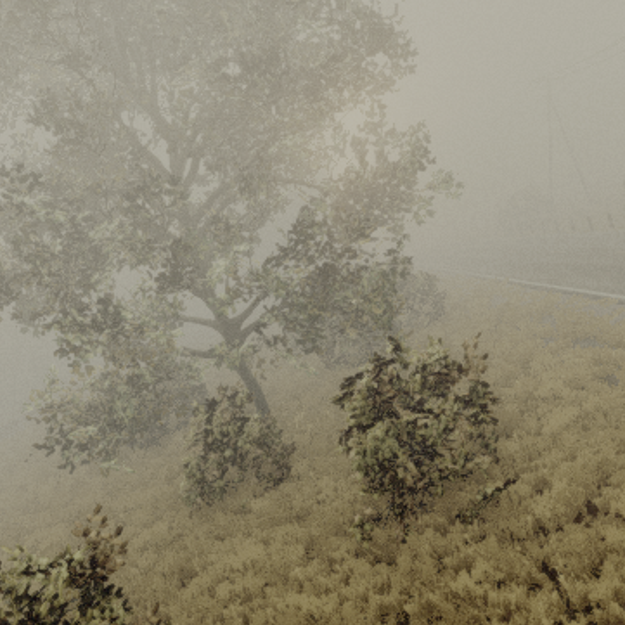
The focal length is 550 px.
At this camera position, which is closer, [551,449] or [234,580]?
[234,580]

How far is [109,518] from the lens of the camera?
46.2 ft

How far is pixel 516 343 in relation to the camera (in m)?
17.6

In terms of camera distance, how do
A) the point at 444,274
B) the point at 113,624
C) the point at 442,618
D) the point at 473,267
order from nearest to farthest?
the point at 113,624 < the point at 442,618 < the point at 473,267 < the point at 444,274

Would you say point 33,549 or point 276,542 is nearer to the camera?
point 276,542

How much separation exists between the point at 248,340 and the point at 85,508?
1128 inches

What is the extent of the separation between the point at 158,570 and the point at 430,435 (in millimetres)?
6040

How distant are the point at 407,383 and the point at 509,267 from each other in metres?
25.9

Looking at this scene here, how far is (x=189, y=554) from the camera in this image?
417 inches

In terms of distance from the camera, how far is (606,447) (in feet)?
29.8

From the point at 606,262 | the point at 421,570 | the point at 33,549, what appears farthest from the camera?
the point at 606,262

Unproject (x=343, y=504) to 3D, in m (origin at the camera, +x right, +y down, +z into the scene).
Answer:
(0.60, 3.81, 10.47)

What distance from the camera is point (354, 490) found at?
410 inches

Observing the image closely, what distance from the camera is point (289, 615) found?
23.4ft

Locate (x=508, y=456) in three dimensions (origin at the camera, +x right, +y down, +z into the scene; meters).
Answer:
(3.72, 2.80, 10.45)

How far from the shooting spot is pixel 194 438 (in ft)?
43.0

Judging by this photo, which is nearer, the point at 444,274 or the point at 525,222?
the point at 444,274

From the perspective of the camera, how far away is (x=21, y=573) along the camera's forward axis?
5709mm

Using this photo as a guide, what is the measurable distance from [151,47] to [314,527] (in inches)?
583

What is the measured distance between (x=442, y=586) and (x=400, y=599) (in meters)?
0.67

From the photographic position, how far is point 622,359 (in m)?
13.2

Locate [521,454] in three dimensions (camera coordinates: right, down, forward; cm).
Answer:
(392, 272, 1028)
